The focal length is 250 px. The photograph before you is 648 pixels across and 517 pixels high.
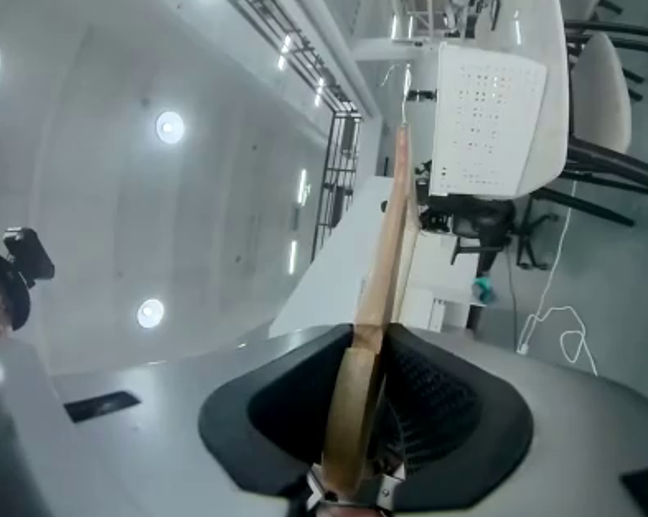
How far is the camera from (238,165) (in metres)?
5.51

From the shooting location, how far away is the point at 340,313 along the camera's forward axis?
4235mm

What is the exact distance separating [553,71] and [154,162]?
5.16 m

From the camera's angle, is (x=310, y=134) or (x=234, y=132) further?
(x=310, y=134)

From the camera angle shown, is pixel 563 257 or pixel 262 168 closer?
pixel 563 257

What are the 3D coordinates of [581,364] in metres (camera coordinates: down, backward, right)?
(0.648, -0.882, 1.287)

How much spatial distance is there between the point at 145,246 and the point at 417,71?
276.12 inches

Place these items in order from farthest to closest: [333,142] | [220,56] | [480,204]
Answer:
[333,142] > [220,56] > [480,204]

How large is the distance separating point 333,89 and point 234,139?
98.30 inches

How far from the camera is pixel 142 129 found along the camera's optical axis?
3491 millimetres

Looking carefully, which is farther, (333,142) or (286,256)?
(286,256)

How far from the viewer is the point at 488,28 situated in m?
0.63

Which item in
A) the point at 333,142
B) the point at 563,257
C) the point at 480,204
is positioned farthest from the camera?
the point at 333,142

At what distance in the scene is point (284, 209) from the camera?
274.58 inches

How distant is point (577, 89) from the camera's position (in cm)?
46.0

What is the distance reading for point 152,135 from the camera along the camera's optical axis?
145.12 inches

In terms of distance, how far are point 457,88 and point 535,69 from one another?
0.15m

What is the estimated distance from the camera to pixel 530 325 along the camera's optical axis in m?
1.59

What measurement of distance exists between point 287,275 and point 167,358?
151.69 inches

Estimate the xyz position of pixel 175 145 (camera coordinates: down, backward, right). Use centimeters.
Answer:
(-194.9, -410.5, -283.6)

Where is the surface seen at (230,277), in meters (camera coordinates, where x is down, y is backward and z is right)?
(0.498, -6.150, -2.289)

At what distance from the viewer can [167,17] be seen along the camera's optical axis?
103.34 inches

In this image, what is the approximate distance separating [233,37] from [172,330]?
6105 millimetres
